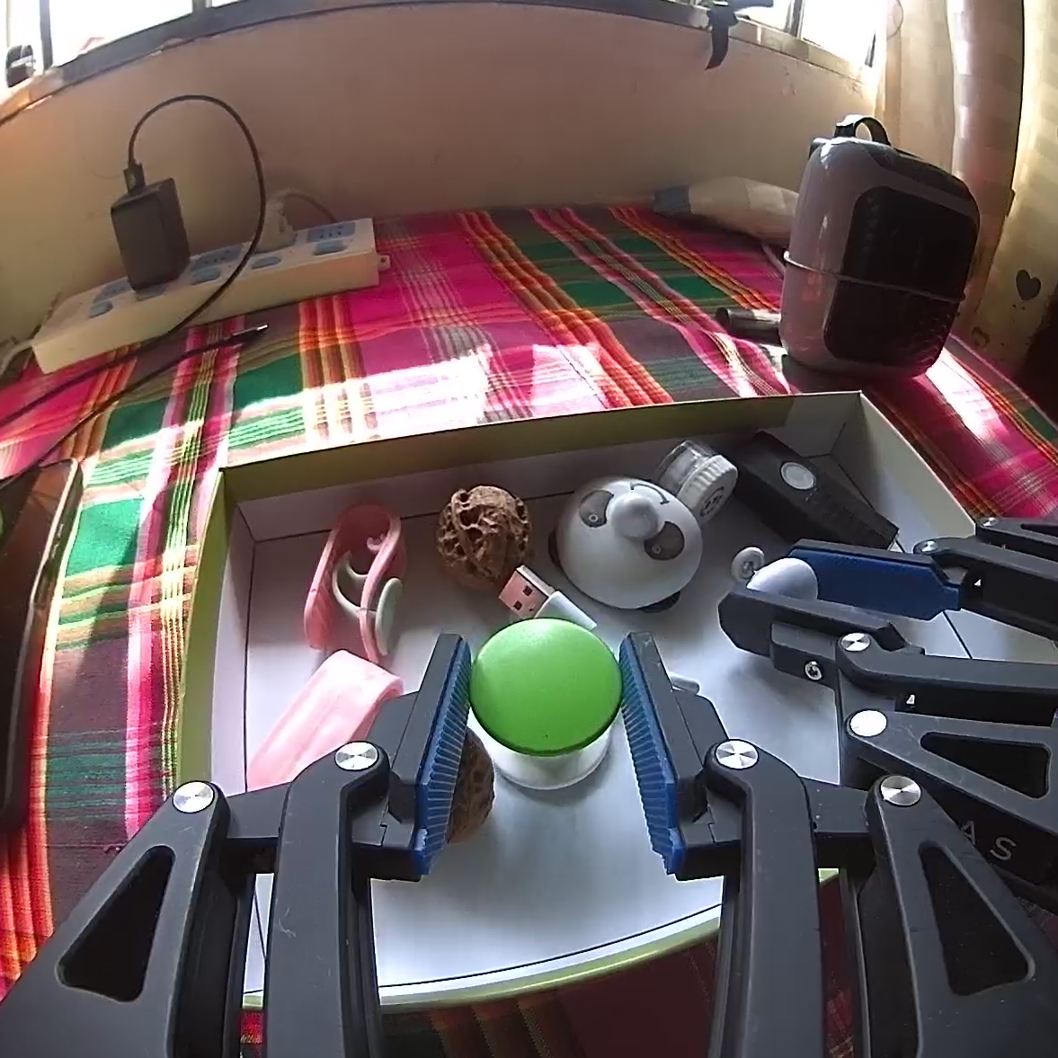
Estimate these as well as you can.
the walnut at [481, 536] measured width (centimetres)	2.7
